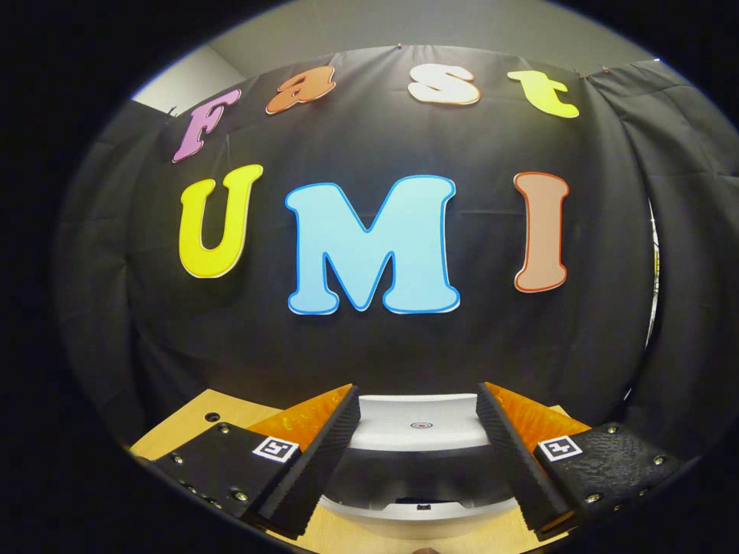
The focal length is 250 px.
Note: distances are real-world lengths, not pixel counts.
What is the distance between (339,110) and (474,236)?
1.528 ft

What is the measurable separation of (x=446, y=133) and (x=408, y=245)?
0.976 ft

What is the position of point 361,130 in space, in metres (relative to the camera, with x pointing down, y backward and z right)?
(-0.362, -0.450, -0.036)

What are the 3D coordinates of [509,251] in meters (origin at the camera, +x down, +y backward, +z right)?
(-0.062, -0.431, 0.277)

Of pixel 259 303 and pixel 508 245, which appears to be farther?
pixel 259 303

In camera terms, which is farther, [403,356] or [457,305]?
[403,356]

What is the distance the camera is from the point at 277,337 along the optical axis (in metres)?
0.52

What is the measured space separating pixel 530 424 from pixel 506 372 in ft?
1.69

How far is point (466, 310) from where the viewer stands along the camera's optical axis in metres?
0.46

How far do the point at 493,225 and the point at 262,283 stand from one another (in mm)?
502

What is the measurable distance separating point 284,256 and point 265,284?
0.276 feet

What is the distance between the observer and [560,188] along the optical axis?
397mm

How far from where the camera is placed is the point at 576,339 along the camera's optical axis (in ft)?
1.48

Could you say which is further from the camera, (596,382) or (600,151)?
(596,382)

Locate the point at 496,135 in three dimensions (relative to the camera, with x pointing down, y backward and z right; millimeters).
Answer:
(-366, -407, 261)

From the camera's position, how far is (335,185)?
1.492ft

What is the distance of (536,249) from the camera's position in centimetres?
42.5

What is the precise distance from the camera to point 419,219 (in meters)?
0.43

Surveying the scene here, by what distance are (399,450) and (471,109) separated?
2.215ft

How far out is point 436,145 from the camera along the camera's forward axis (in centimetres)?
42.8

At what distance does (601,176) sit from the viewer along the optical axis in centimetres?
36.5
